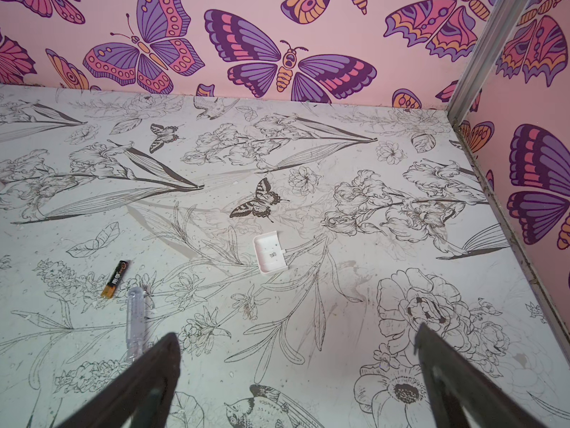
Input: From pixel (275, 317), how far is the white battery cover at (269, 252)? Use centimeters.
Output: Approx. 7.9 cm
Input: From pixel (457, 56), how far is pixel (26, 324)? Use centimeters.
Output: Approx. 79.9 cm
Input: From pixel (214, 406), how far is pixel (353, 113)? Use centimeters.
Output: Approx. 52.4 cm
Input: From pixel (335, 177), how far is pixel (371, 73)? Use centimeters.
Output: Approx. 28.6 cm
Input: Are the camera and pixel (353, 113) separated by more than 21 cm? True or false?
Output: True
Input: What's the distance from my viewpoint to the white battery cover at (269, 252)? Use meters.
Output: Approx. 0.327 m
